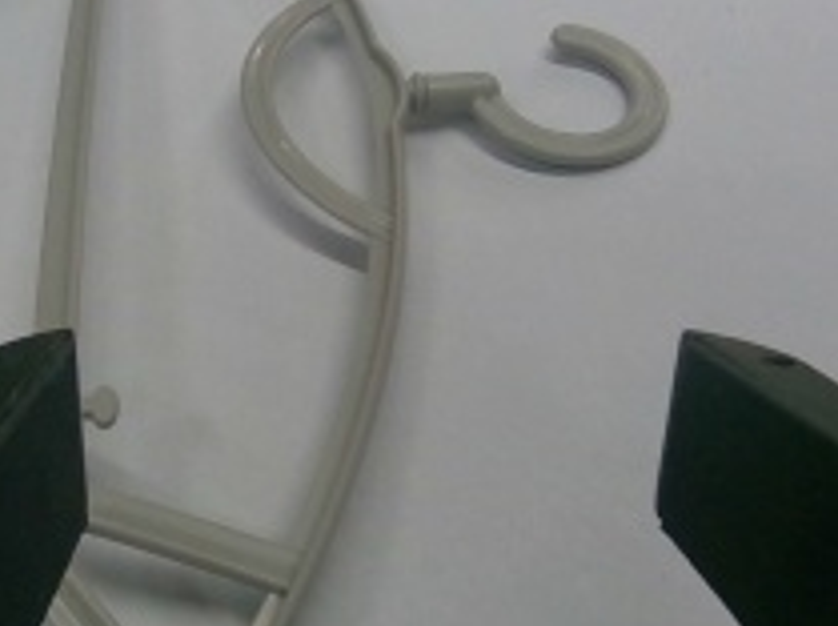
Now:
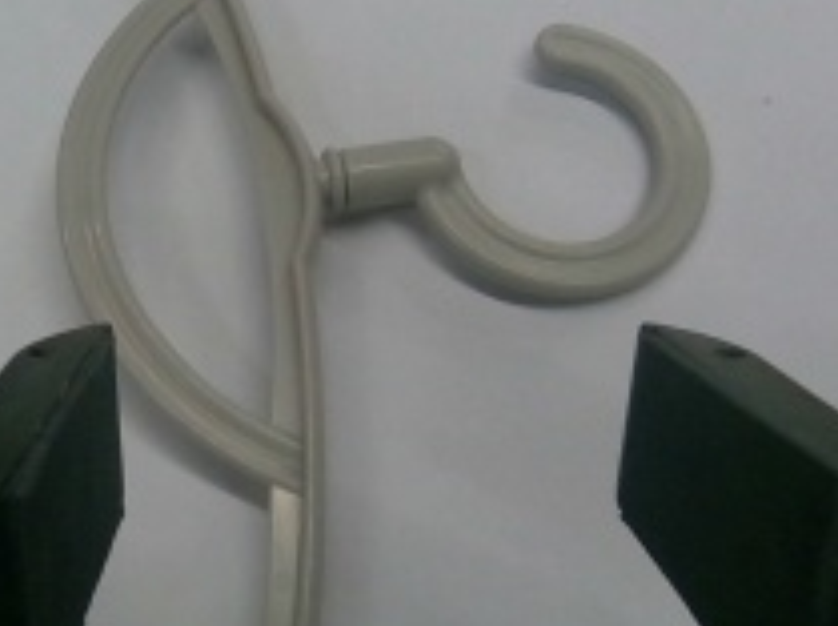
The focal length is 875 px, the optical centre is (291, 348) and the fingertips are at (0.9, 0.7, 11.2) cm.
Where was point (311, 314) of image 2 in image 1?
[402, 162]
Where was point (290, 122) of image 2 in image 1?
[391, 59]
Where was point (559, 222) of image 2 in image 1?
[566, 121]
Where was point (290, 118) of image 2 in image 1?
[391, 57]
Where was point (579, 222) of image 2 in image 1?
[579, 122]
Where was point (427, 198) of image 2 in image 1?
[477, 104]
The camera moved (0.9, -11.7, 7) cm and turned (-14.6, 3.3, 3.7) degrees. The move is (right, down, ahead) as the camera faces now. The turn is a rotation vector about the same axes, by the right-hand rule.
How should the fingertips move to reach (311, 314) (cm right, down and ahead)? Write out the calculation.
In image 1: (402, 162)
Lens distortion: small
With the camera's turn undone = (402, 162) rotated by (14.6, -3.3, -3.7) degrees = (338, -94)
Disparity in y = -94 - 314 = -408 px
Pixels from centre = -94 - 348 = -442 px
Depth = (focal length * move down - pixels from centre * move ahead) / disparity = (875 * (-11.7) - (-442) * 7) / (-408) = (-10237.5 - (-3094)) / (-408) = -7143.5 / (-408) = 17.5 cm
Right of the camera = (x - centre x) * depth / focal length = (311 - 291) * 17.5 / 875 = 0.4 cm
Down from the camera = (y - centre y) * depth / focal length = (314 - 348) * 17.5 / 875 = -0.7 cm
From the fingertips = (right, down, depth) - fingertips = (0.4, -0.7, 17.5) - (0.9, 0.7, 11.2) = (-0.5, -1.4, 6.3) cm
Between the fingers? no
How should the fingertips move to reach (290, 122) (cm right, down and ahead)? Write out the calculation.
In image 1: (391, 59)
Lens distortion: small
With the camera's turn undone = (391, 59) rotated by (14.6, -3.3, -3.7) degrees = (321, -221)
Disparity in y = -221 - 122 = -343 px
Pixels from centre = -221 - 348 = -569 px
Depth = (focal length * move down - pixels from centre * move ahead) / disparity = (875 * (-11.7) - (-569) * 7) / (-343) = (-10237.5 - (-3983)) / (-343) = -6254.5 / (-343) = 18.2 cm
Right of the camera = (x - centre x) * depth / focal length = (290 - 291) * 18.2 / 875 = 0.0 cm
Down from the camera = (y - centre y) * depth / focal length = (122 - 348) * 18.2 / 875 = -4.7 cm
From the fingertips = (right, down, depth) - fingertips = (0.0, -4.7, 18.2) - (0.9, 0.7, 11.2) = (-0.9, -5.4, 7.0) cm
Between the fingers? no
